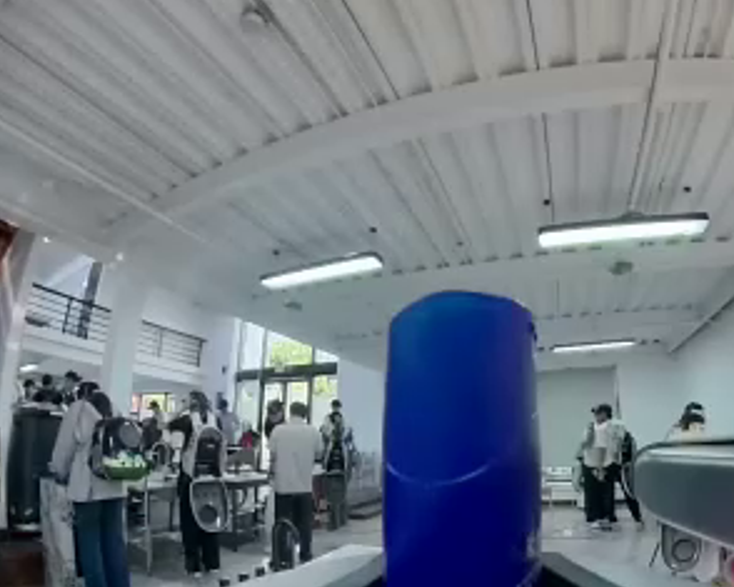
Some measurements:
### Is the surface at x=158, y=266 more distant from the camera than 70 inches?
Yep

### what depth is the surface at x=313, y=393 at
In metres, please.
5.901 metres

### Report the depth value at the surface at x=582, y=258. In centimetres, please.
312.4 centimetres

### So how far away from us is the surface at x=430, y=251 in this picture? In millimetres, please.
3561 millimetres

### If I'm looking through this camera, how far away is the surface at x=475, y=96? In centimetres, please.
181.5 centimetres

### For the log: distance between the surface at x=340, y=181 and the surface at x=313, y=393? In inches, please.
156.8 inches

